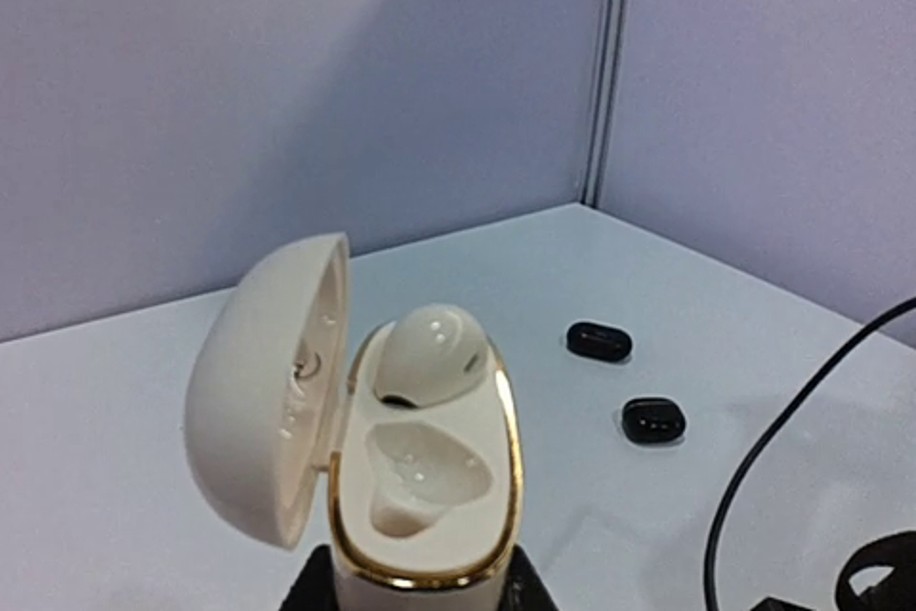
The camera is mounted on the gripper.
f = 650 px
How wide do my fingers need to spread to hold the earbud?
1.5 cm
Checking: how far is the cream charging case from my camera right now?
7.4 cm
